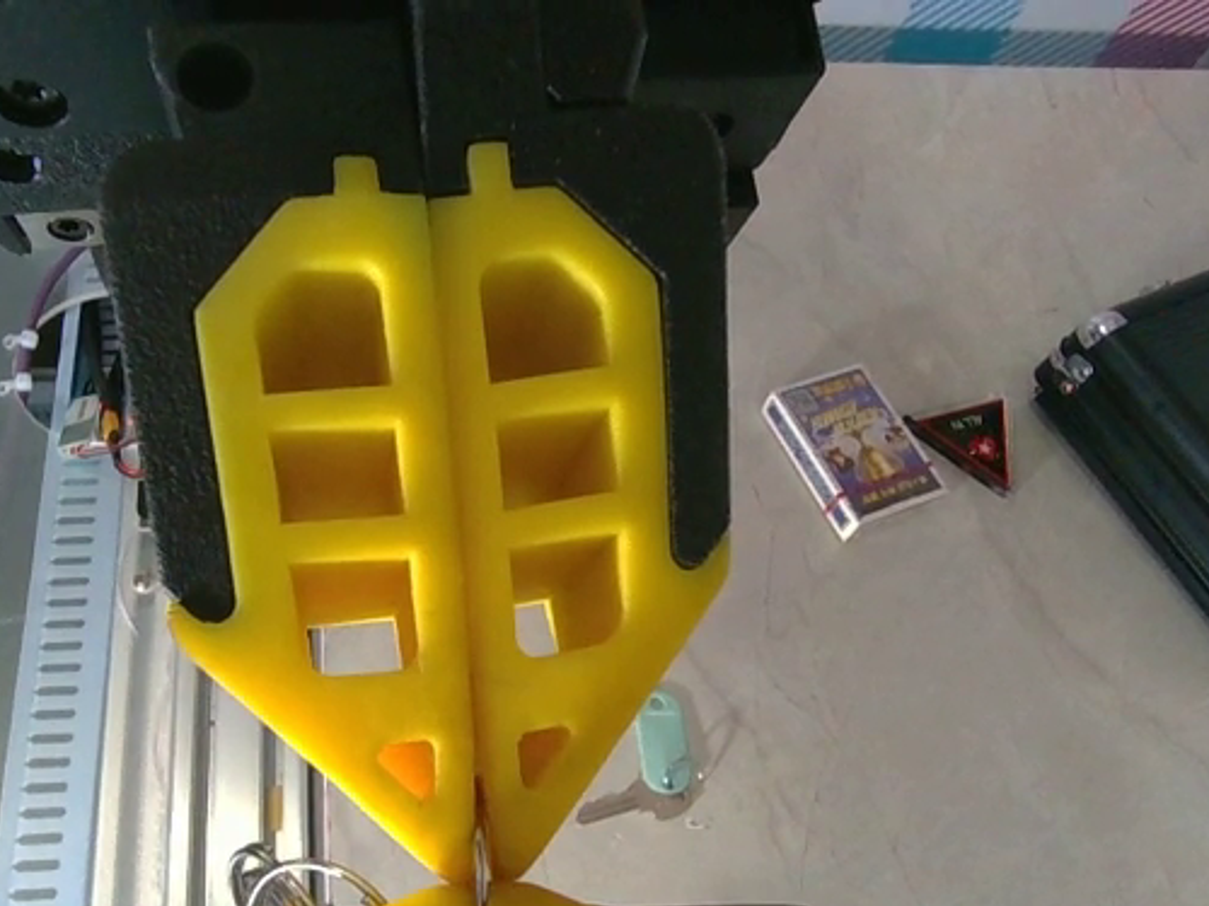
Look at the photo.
- distance from the little card box at (859, 445) to the teal-headed key at (661, 742)? Tell me briefly.
- My estimate is 7.7 inches.
- i wonder if the little card box is wider than 1 inch
Yes or no?
- Yes
- Give the depth of the little card box relative to the camera. Tell me briefly.
- Looks like 19.5 inches.
- What depth does the camera see the teal-headed key at? Tell me briefly.
- Approximately 17.2 inches.
